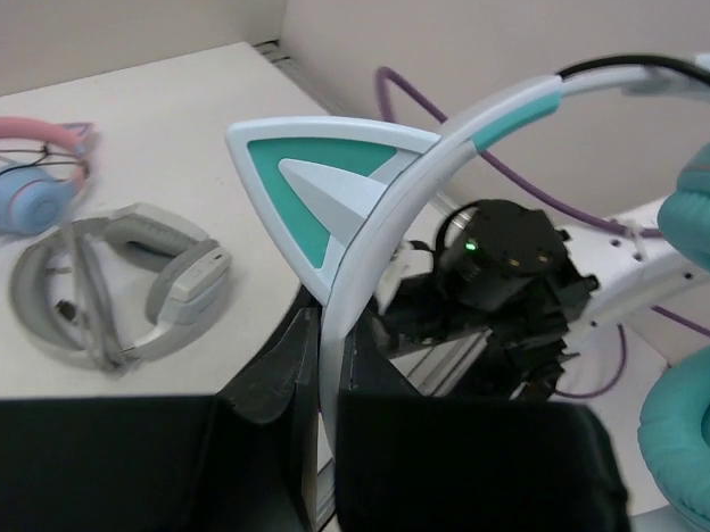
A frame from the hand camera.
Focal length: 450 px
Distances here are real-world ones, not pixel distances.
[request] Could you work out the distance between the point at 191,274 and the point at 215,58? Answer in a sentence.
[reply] The distance from the point at 191,274 to the point at 215,58 is 567mm.
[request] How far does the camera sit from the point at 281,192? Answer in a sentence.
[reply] From where the picture was taken, the point at 281,192 is about 117mm away.
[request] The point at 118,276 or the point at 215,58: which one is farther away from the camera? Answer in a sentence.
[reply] Of the point at 118,276 and the point at 215,58, the one sitting further away is the point at 215,58.
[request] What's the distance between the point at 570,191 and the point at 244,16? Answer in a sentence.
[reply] The direct distance between the point at 570,191 and the point at 244,16 works out to 698mm.
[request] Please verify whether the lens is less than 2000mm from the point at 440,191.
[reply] Yes.
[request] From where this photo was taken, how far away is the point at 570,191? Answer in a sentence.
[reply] From the viewpoint of this photo, the point at 570,191 is 747mm away.
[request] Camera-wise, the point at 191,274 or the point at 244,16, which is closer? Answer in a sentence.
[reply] Depth-wise, of the point at 191,274 and the point at 244,16, the nearer is the point at 191,274.
